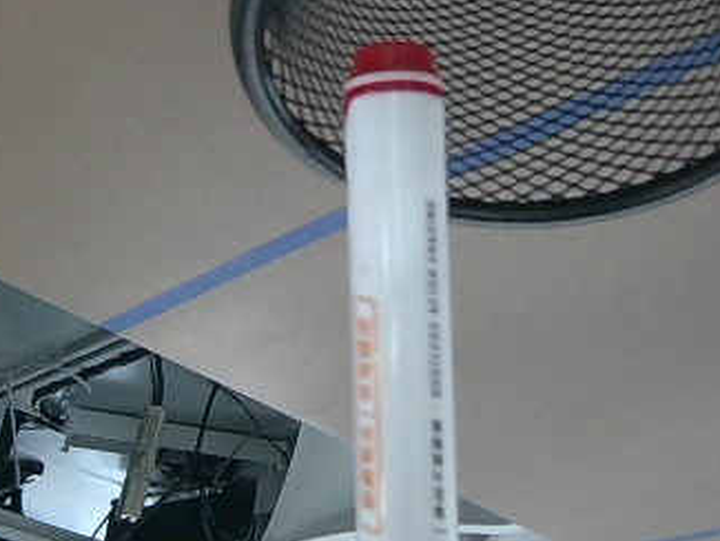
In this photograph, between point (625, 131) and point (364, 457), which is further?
point (625, 131)

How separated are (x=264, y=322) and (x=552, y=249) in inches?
5.32

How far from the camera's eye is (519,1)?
0.671 feet

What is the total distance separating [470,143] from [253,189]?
0.181m

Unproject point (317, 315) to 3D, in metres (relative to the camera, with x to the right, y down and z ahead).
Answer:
(-0.018, 0.020, 0.446)

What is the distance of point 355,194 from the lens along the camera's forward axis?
0.483ft

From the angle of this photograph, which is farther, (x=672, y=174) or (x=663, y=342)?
(x=663, y=342)

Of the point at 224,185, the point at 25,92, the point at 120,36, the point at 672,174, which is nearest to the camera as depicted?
the point at 672,174

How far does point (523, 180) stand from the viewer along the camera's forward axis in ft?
0.638

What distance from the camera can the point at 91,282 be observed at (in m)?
0.434

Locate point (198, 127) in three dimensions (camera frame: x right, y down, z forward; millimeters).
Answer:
(-54, -48, 340)

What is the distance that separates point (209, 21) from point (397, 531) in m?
0.195

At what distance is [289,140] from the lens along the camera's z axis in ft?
0.560

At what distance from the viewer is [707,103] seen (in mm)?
181

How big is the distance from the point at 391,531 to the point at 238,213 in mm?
249

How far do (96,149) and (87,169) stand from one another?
13 millimetres

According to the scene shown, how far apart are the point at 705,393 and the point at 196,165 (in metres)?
0.275

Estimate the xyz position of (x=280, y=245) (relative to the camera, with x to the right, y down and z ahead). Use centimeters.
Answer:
(-3.1, -1.0, 39.8)

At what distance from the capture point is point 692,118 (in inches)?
7.18

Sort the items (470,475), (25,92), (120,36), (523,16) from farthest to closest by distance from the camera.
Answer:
(470,475) → (25,92) → (120,36) → (523,16)

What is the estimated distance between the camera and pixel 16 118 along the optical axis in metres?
0.342

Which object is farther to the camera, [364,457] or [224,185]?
[224,185]

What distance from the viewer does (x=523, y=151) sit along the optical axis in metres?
0.195
